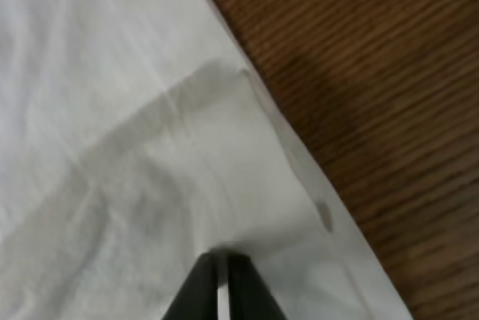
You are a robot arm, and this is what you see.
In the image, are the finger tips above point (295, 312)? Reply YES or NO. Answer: YES.
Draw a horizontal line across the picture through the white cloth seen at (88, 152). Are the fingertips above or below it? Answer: Below.
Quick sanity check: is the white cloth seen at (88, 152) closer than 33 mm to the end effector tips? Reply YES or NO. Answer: NO.
